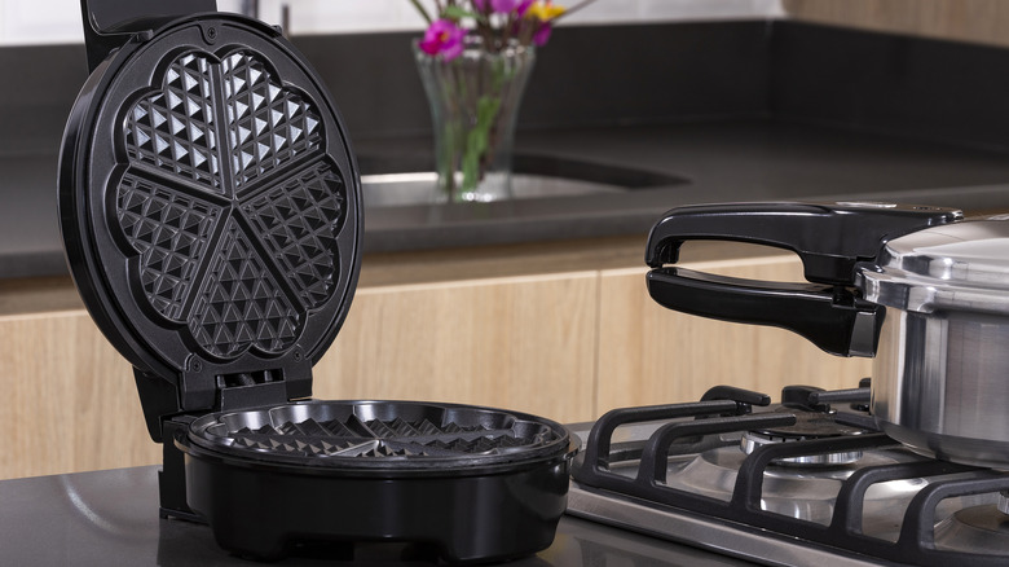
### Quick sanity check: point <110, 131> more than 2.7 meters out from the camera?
Nope

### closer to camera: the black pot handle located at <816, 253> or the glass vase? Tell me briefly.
Should be the black pot handle.

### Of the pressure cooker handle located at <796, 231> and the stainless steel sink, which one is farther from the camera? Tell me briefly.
The stainless steel sink is deeper.

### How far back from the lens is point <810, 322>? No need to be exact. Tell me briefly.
Around 1.3 meters.

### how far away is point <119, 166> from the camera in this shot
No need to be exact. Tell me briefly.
About 1.3 meters.

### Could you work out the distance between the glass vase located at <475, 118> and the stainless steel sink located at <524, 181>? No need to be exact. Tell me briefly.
Close to 0.3 meters.

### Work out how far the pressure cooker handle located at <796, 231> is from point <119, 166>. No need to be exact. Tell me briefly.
My estimate is 0.4 meters.

